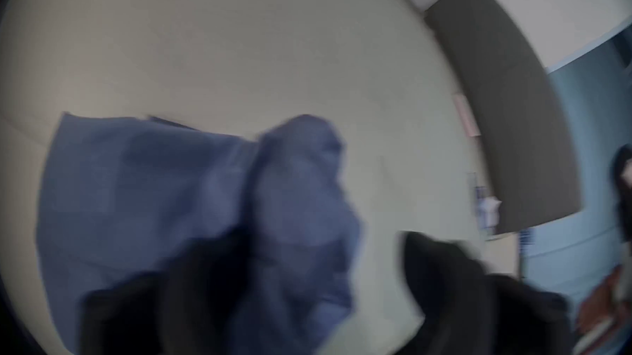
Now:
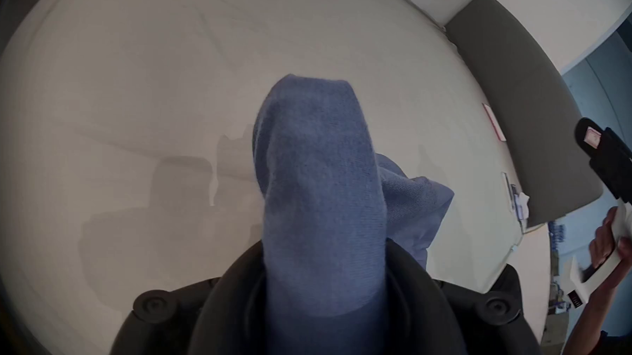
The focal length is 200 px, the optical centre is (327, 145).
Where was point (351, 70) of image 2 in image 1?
[220, 15]
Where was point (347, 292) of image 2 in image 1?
moved
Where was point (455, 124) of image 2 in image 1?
[402, 102]
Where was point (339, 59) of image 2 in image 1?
[209, 4]
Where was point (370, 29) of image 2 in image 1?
out of view
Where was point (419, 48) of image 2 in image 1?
[373, 14]
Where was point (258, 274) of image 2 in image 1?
on the gripper
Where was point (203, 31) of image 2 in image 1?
out of view
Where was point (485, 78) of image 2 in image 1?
[463, 67]
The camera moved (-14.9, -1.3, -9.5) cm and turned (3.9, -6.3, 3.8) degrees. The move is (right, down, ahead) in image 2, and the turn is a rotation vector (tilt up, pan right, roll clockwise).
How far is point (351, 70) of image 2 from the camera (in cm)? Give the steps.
Match in image 1: (220, 15)
Lens distortion: too large to triangulate
Depth ~ 29.5 cm
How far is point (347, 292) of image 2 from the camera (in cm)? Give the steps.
Match in image 1: it moved, so can't triangulate
Depth ~ 5.7 cm
